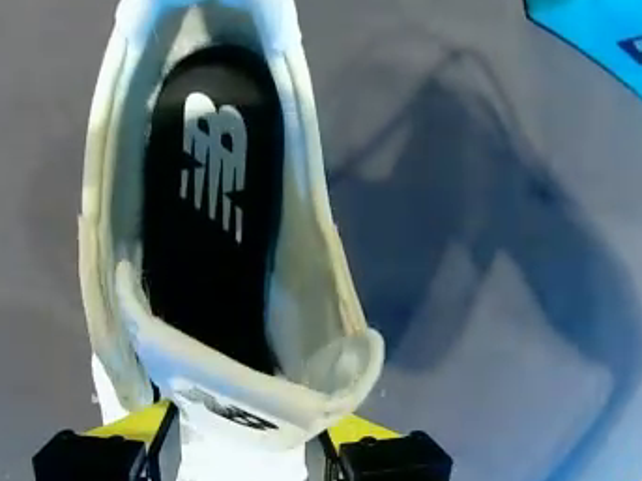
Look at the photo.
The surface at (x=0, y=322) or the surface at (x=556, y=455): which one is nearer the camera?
surface at (x=0, y=322)
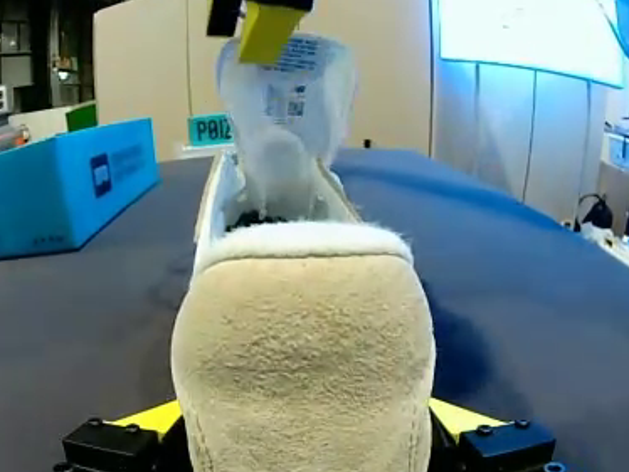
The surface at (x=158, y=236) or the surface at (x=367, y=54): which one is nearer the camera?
surface at (x=158, y=236)
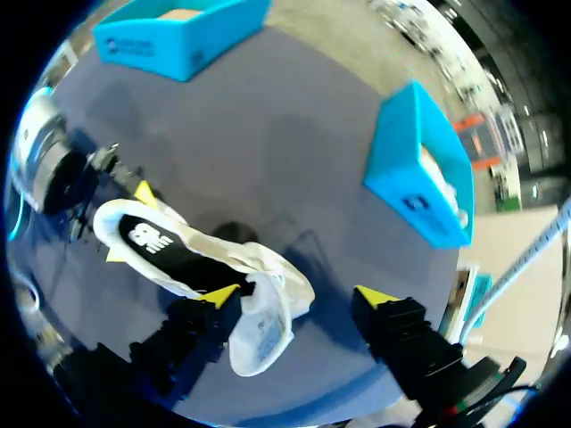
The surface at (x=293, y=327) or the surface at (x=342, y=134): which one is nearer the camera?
surface at (x=293, y=327)
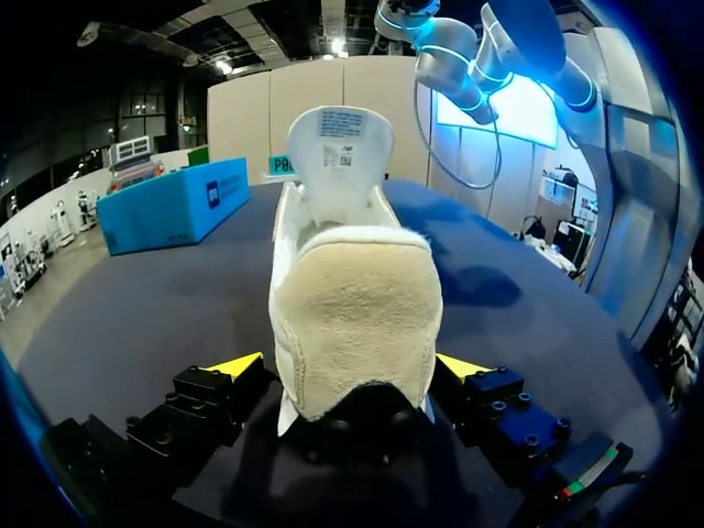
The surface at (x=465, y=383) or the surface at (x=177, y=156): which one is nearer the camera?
surface at (x=465, y=383)
